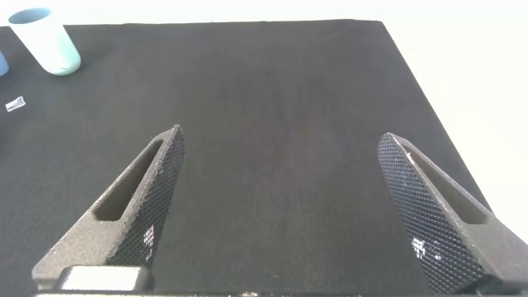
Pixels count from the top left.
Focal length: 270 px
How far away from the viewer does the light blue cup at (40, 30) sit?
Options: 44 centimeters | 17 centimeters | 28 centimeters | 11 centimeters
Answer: 44 centimeters
